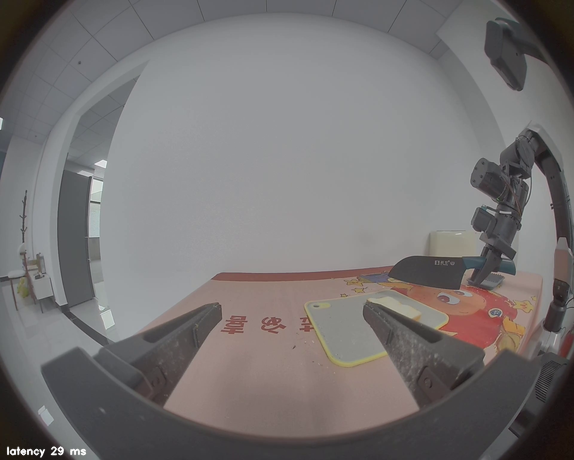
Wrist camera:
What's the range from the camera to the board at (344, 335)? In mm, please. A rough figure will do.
about 217 mm
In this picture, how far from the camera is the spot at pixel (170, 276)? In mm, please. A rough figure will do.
about 597 mm
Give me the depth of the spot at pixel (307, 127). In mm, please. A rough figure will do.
about 629 mm
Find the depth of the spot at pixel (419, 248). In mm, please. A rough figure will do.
about 660 mm
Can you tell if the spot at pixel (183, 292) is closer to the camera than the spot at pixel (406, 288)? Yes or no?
no
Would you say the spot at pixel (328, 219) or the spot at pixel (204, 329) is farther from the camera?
the spot at pixel (328, 219)
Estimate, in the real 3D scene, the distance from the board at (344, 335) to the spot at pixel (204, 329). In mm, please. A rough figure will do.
about 231 mm
